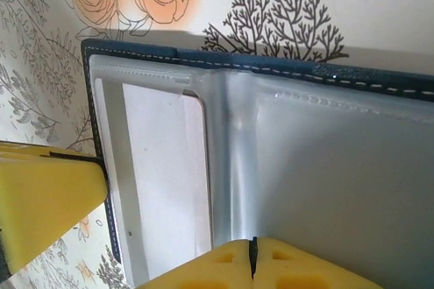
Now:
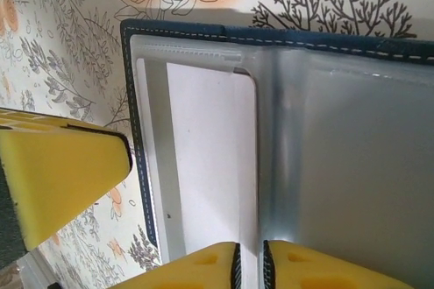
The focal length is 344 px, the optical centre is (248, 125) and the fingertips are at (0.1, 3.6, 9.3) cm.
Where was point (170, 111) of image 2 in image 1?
[128, 131]
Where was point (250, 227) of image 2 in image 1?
[205, 242]
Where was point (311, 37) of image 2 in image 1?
[255, 61]
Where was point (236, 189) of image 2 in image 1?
[194, 205]
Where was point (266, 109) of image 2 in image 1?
[217, 129]
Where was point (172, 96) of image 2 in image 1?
[129, 116]
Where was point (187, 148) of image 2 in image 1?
[144, 166]
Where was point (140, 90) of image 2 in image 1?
[100, 110]
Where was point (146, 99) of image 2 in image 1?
[105, 119]
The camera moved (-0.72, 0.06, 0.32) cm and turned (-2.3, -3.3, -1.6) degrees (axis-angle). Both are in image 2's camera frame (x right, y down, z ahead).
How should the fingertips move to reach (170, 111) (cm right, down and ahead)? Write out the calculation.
Match in image 1: (128, 131)
Lens distortion: small
Without the rotation = (128, 131) rotated by (2.3, 3.3, 1.6) degrees = (150, 114)
Shift in x = 150 - 170 = -20 px
Pixels from centre = 150 - 248 = -98 px
Depth = (focal length × move right - pixels from centre × move ahead) / shift = (344 × (-0.72) - (-98) × 0.32) / (-20) = (-247.68 - (-31.36)) / (-20) = -216.32 / (-20) = 10.8 cm
Right of the camera = (x - centre x) × depth / focal length = (170 - 248) × 10.8 / 344 = -2.4 cm
Down from the camera = (y - centre y) × depth / focal length = (111 - 125) × 10.8 / 344 = -0.4 cm
From the fingertips = (right, down, depth) - fingertips = (-2.4, -0.4, 10.8) - (0.1, 3.6, 9.3) = (-2.5, -4.0, 1.5) cm
Is that point where the fingertips would close? no
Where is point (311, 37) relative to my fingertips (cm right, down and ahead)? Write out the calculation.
Match in image 1: (255, 61)
Lens distortion: small
Without the rotation = (255, 61) rotated by (2.3, 3.3, 1.6) degrees = (277, 47)
Shift in x = 277 - 311 = -34 px
Pixels from centre = 277 - 248 = 29 px
Depth = (focal length × move right - pixels from centre × move ahead) / shift = (344 × (-0.72) - 29 × 0.32) / (-34) = (-247.68 - 9.28) / (-34) = -256.96 / (-34) = 7.6 cm
Right of the camera = (x - centre x) × depth / focal length = (311 - 248) × 7.6 / 344 = 1.4 cm
Down from the camera = (y - centre y) × depth / focal length = (37 - 125) × 7.6 / 344 = -1.9 cm
From the fingertips = (right, down, depth) - fingertips = (1.4, -1.9, 7.6) - (0.1, 3.6, 9.3) = (1.3, -5.5, -1.7) cm
Is that point where the fingertips would close? no
